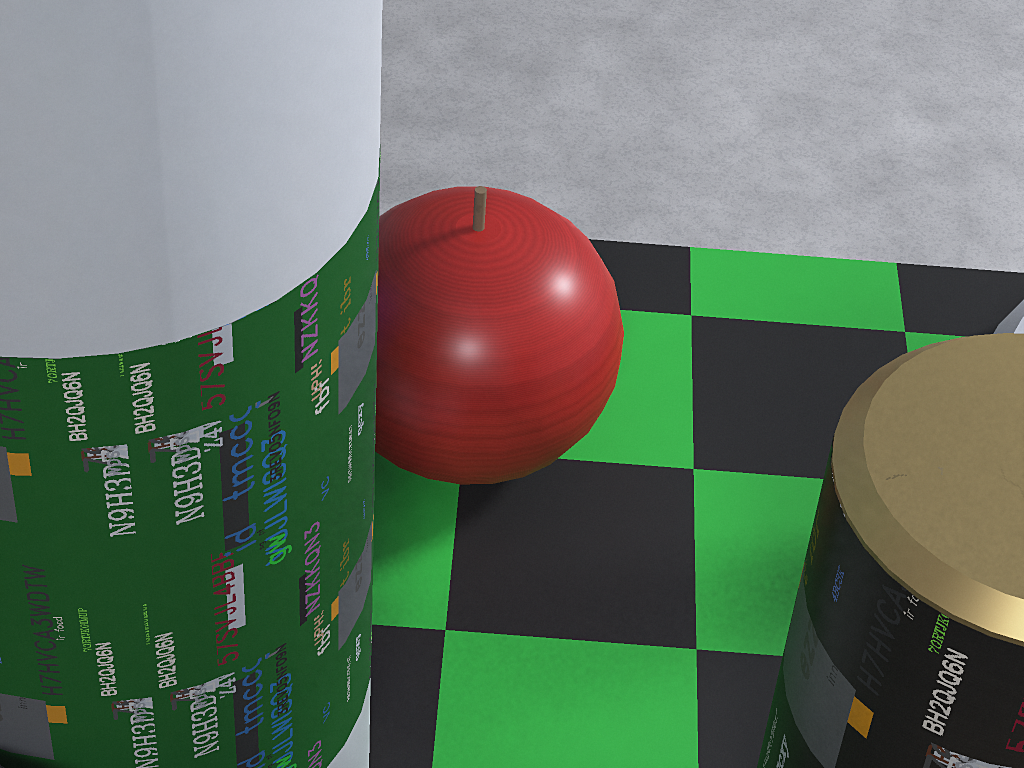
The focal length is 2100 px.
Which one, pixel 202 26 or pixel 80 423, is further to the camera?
pixel 80 423

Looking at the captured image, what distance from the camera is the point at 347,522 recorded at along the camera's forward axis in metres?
0.33

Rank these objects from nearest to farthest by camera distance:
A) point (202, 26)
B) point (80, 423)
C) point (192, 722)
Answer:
point (202, 26) → point (80, 423) → point (192, 722)

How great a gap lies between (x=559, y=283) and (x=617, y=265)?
0.309 feet

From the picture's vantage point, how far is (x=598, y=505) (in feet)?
1.54

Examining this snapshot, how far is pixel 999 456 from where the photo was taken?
31.5 centimetres

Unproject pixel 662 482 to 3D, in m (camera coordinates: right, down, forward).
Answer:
(0.034, 0.022, 0.477)

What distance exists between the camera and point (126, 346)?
0.27 metres

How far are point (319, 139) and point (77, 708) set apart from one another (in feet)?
0.34

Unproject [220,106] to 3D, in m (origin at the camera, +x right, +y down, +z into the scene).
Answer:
(-0.035, -0.034, 0.254)

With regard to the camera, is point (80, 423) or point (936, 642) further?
point (936, 642)

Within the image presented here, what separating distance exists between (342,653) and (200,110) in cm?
12.7

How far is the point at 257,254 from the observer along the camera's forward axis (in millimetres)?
274

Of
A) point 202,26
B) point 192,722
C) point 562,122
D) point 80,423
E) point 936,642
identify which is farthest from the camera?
point 562,122

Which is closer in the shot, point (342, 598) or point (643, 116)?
point (342, 598)

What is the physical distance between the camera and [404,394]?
43.7cm

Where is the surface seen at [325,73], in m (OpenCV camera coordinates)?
(-0.024, -0.039, 0.266)

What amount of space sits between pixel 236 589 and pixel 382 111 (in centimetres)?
147.0

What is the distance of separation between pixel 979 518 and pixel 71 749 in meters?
0.14

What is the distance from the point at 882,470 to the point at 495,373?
13.5 centimetres

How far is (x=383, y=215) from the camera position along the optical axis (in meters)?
0.46

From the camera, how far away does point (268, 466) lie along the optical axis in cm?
30.2

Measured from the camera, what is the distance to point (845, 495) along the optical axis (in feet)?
1.02
